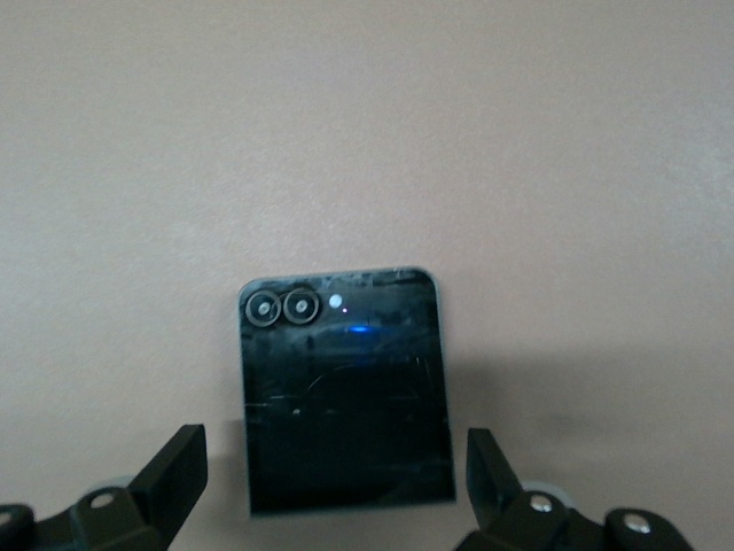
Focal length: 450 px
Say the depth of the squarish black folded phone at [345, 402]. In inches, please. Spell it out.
Six inches.
